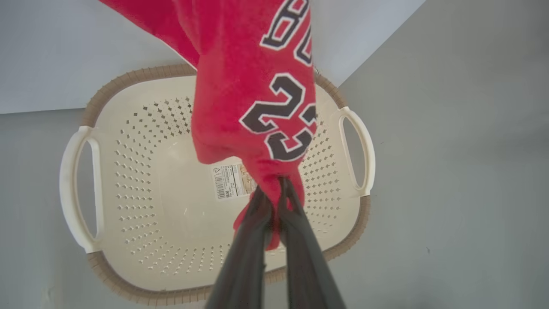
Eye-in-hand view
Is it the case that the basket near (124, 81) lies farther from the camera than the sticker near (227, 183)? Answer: no
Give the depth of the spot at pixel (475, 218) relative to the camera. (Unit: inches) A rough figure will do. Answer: around 19 in
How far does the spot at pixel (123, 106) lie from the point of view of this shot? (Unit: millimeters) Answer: around 225 mm
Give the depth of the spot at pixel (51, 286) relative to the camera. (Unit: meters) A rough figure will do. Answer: around 0.27 m
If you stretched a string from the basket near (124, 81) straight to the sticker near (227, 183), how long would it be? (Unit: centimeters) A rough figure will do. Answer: around 20 cm
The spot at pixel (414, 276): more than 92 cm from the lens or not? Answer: no
